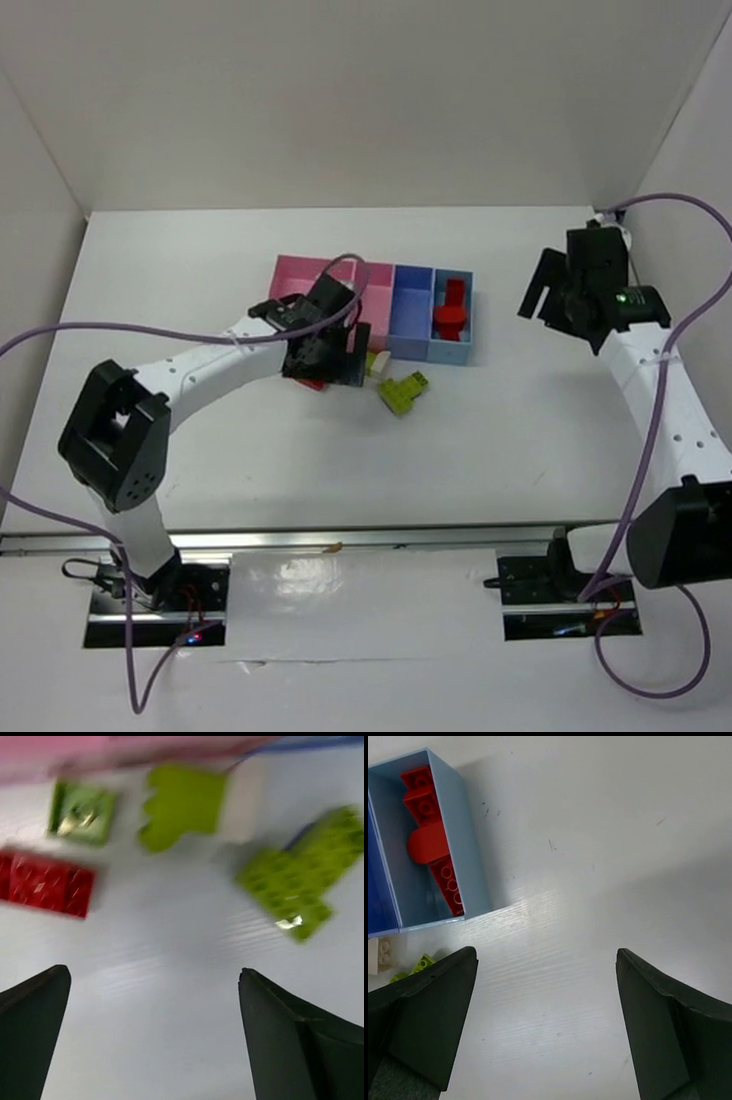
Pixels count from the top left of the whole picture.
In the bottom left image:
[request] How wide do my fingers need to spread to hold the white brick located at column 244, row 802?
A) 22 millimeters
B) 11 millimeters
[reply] A
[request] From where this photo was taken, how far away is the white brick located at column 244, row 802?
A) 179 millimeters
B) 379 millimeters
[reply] A
